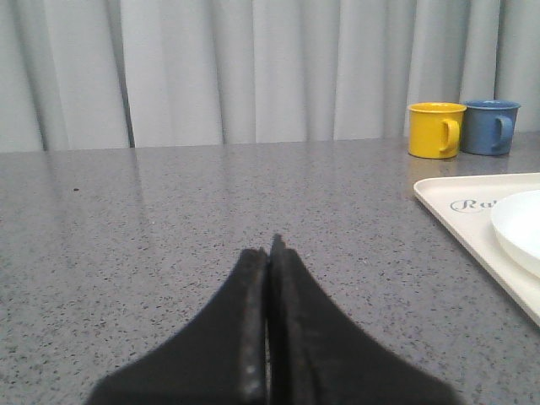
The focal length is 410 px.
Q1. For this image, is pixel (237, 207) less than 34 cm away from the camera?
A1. no

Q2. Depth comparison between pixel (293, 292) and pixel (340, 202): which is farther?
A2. pixel (340, 202)

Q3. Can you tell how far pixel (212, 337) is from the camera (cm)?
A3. 7.2 cm

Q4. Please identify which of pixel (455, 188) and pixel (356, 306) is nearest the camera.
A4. pixel (356, 306)

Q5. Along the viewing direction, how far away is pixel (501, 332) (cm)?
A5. 24.2 cm

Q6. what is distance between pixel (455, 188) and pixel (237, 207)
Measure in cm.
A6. 23.8 cm

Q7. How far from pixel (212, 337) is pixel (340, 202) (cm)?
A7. 37.6 cm

